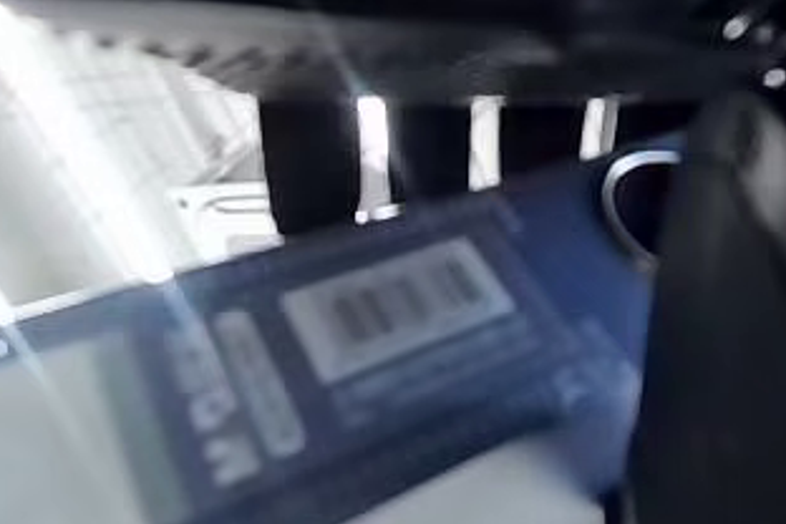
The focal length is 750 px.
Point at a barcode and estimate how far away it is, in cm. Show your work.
Pixel: (364, 318)
Endpoints: (301, 341), (493, 271)
Size in pixels = sqrt((493 - 301)**2 + (341 - 271)**2) = 204 px
True size ~ 2.3 cm
Depth = focal length * true size / size in pixels = 750 * 2.3 / 204 = 8.5 cm
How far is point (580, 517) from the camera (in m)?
0.083
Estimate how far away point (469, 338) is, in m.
0.082
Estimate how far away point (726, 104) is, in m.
0.054
